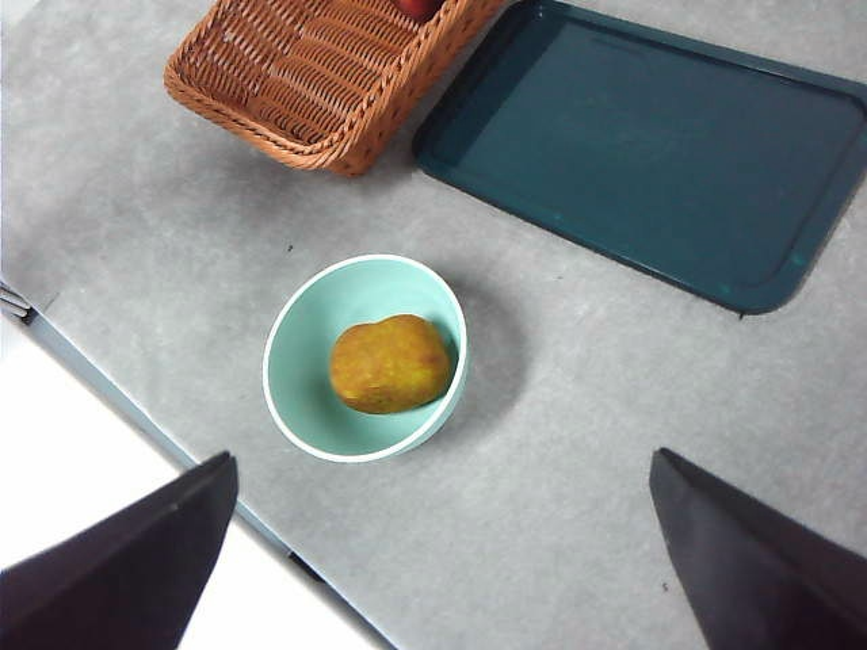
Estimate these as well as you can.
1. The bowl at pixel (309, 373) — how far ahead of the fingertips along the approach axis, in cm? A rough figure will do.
About 23 cm.
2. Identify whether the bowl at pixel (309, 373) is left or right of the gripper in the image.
Left.
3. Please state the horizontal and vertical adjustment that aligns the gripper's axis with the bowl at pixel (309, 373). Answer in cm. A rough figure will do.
Left by 8 cm / down by 9 cm.
